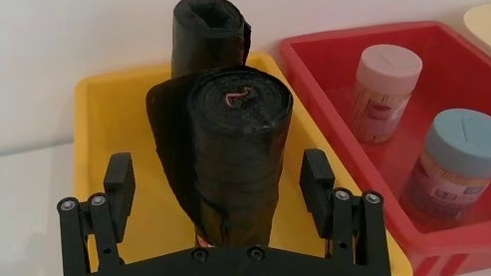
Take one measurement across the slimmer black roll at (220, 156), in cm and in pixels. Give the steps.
Actual size ≈ 5.9 cm
Endpoints: (159, 156), (282, 156)
Size in pixels = 282 − 159 = 123 px
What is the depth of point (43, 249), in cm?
30.8
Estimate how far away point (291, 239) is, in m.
0.302
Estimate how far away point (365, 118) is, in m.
0.361
